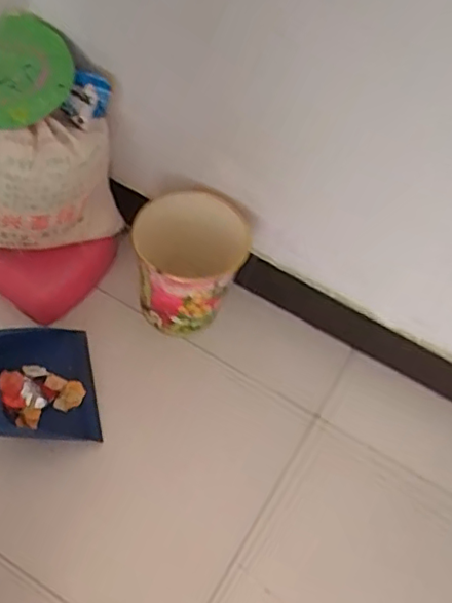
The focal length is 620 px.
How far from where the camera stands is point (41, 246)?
1.308m

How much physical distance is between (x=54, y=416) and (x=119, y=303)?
336 millimetres

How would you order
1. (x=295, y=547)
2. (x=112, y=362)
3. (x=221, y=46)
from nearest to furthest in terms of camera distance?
(x=221, y=46), (x=295, y=547), (x=112, y=362)

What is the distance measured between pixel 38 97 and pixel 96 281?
42.2cm

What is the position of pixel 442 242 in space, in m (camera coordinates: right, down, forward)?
(0.355, -0.087, 1.130)

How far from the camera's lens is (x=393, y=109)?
0.861 meters

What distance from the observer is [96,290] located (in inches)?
56.50

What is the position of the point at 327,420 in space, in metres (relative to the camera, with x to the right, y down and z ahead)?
(0.215, 0.270, 1.372)

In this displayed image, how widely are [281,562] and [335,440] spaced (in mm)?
305

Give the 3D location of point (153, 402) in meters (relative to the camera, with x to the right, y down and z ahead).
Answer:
(-0.164, 0.229, 1.345)

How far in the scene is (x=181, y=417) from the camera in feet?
4.370

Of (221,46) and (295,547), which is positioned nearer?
(221,46)

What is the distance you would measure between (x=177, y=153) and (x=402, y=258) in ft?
1.624

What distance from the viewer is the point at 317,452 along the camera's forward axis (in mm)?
1336

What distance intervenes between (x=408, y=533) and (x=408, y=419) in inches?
10.22

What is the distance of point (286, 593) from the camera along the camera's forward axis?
112.2 cm

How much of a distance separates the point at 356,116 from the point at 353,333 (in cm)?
64.8

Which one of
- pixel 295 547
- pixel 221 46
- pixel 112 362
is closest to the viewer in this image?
pixel 221 46

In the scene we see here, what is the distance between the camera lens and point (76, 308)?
1372 millimetres

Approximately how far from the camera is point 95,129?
127.3cm

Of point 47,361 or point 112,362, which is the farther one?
point 112,362

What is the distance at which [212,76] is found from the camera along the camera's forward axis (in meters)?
1.087

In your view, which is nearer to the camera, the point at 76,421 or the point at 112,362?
the point at 76,421
